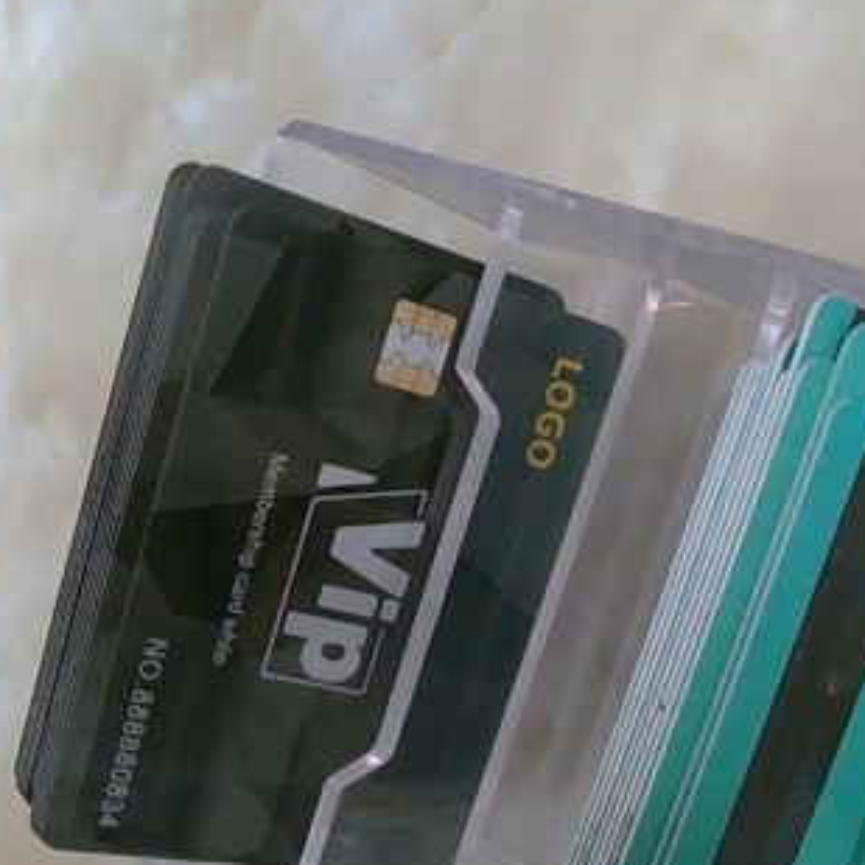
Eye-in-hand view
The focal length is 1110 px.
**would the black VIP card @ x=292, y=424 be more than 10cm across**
No

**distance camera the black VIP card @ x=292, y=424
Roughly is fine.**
Approx. 14cm

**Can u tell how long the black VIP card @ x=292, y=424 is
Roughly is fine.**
Approx. 9cm

